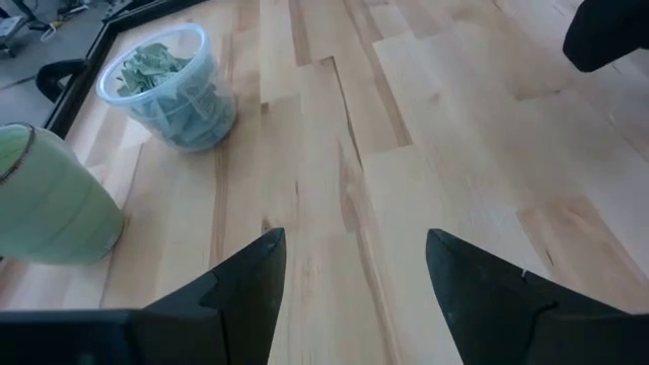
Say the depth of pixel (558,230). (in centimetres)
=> I'd estimate 19.7cm.
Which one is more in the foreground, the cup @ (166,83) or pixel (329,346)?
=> The nearer one is pixel (329,346).
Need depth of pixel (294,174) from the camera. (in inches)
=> 11.0in.
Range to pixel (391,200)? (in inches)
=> Close to 9.4in.
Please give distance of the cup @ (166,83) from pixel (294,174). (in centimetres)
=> approx 12.2cm
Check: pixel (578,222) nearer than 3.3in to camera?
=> Nope.
